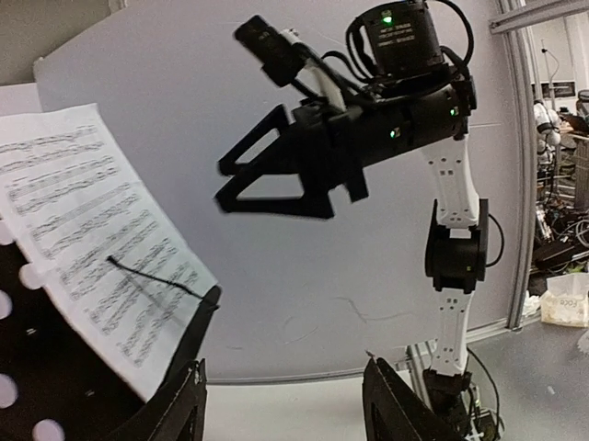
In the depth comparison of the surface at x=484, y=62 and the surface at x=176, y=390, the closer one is the surface at x=176, y=390.
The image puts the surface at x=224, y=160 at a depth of 27.4 cm.
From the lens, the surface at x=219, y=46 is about 51.7 cm away.
